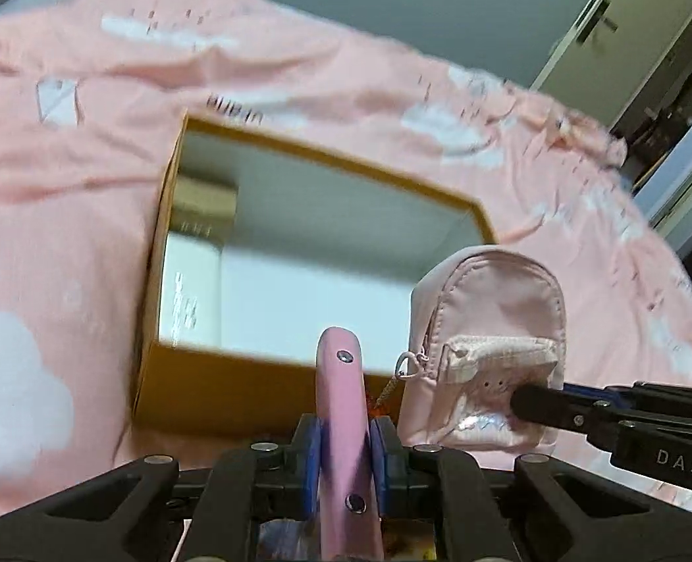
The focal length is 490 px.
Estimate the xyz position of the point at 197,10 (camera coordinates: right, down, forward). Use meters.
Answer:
(-0.282, -0.520, 0.812)

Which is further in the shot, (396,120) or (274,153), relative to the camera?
(396,120)

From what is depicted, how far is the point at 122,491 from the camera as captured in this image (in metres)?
0.077

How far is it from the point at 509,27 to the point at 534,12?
0.486 ft

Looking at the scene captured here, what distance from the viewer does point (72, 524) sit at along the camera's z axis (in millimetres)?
61

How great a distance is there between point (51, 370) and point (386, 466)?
0.188 metres

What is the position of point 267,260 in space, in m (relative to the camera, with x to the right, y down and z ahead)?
(-0.074, -0.020, 0.463)

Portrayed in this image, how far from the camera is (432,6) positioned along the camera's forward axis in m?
1.878

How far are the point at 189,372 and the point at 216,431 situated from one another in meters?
0.082

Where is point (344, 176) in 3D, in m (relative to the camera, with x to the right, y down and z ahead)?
(-0.002, -0.095, 0.438)

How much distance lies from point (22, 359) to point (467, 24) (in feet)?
7.249

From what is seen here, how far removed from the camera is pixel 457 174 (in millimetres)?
777

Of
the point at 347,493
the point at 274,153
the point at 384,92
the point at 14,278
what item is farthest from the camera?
the point at 384,92

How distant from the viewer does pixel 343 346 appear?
0.568 feet

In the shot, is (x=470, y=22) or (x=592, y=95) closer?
(x=470, y=22)

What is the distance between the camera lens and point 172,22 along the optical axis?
2.459 feet

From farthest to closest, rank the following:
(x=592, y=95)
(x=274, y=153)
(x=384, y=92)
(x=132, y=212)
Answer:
(x=592, y=95) → (x=384, y=92) → (x=274, y=153) → (x=132, y=212)

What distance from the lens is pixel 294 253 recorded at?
0.488 m

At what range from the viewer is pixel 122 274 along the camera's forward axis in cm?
31.6

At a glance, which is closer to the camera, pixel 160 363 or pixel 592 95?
pixel 160 363

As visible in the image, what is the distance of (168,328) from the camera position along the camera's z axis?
341 mm

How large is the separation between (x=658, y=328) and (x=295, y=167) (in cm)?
49.1

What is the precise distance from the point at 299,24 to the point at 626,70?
6.963ft
